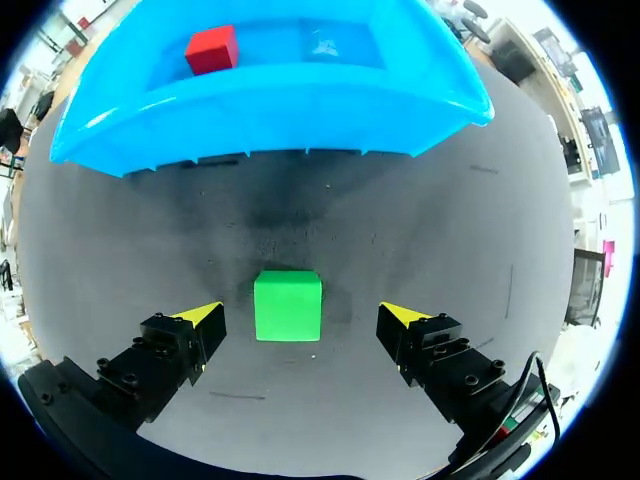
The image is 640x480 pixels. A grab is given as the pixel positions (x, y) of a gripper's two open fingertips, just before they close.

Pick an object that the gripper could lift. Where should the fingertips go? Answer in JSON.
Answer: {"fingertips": [[241, 296], [336, 298]]}

